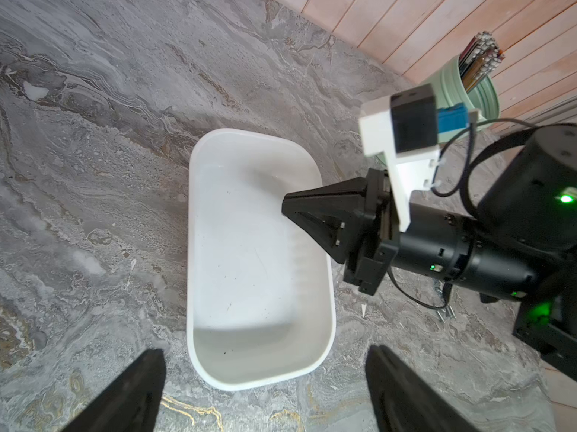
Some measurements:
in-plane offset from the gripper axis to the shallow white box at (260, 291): 0.6 cm left; 13.3 cm down.
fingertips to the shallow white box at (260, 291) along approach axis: 17.4 cm.
